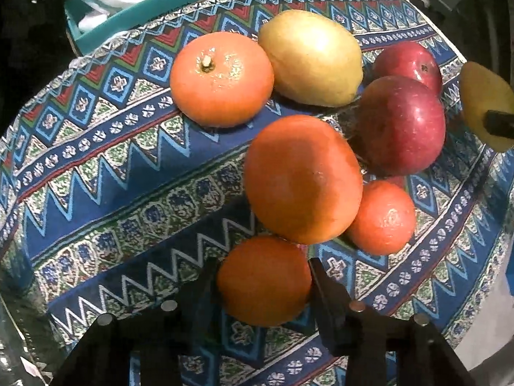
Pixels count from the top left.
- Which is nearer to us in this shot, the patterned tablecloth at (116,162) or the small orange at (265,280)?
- The small orange is the nearer one.
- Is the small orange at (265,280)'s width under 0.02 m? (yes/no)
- no
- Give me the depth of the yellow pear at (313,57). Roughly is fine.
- I'd estimate 11 cm.
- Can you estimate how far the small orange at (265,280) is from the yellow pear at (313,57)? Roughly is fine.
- They're about 13 cm apart.
